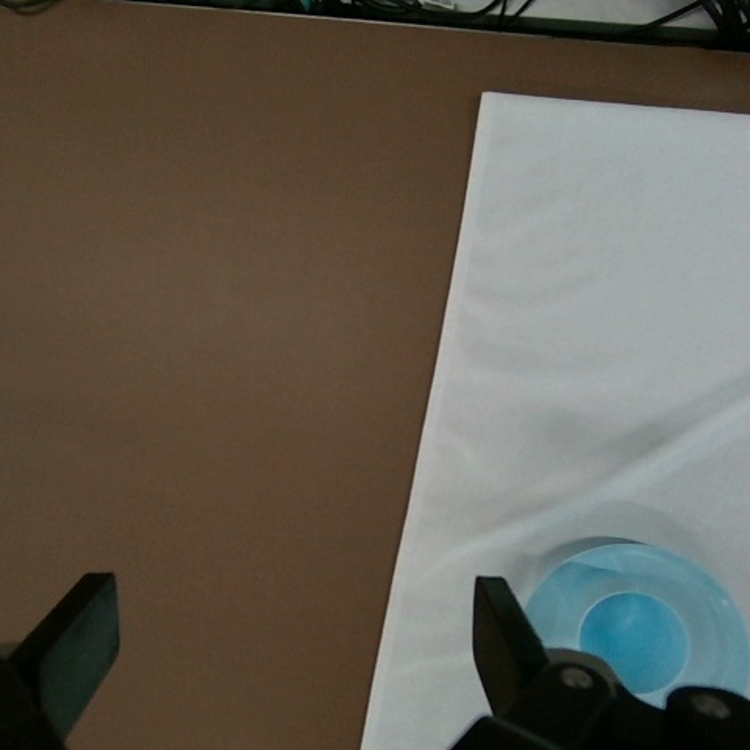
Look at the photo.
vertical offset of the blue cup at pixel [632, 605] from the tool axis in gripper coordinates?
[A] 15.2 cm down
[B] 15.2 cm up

A

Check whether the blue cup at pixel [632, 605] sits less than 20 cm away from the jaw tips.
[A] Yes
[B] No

B

